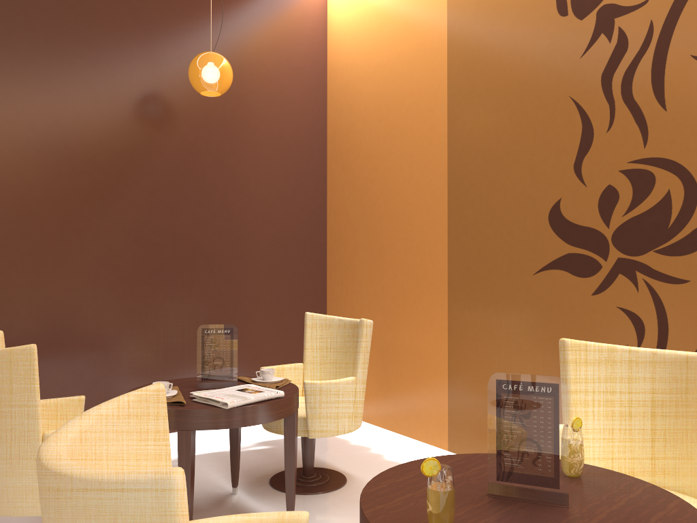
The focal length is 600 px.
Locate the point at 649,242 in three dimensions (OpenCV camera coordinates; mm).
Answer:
(1444, -93, 2894)

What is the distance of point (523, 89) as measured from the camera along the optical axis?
3534 millimetres

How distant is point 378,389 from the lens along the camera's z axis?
466 centimetres

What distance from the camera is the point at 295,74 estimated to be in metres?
5.14

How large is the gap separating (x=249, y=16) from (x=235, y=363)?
121 inches

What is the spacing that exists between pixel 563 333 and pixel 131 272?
2.92 m

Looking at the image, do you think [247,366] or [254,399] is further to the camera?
[247,366]

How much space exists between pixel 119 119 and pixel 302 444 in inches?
101

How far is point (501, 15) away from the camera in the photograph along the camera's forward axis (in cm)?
368

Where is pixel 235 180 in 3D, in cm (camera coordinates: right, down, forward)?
(-90, -64, 481)

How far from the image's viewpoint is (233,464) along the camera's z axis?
3.50 metres

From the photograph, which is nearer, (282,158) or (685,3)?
(685,3)

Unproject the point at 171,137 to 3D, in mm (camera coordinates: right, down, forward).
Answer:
(-1317, -926, 4502)

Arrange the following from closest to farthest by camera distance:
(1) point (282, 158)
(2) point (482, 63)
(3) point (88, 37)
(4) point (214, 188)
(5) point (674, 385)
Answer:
(5) point (674, 385) < (2) point (482, 63) < (3) point (88, 37) < (4) point (214, 188) < (1) point (282, 158)

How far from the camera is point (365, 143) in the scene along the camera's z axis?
15.9 feet

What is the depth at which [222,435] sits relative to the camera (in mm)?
4769

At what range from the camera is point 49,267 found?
3955 mm

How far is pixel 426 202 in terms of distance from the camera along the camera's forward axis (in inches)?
166

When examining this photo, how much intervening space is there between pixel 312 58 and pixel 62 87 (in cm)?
209

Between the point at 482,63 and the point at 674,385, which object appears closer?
the point at 674,385

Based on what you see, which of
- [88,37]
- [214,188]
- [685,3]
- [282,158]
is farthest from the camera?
[282,158]

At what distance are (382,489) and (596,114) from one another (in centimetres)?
234

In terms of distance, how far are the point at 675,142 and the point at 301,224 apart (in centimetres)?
305
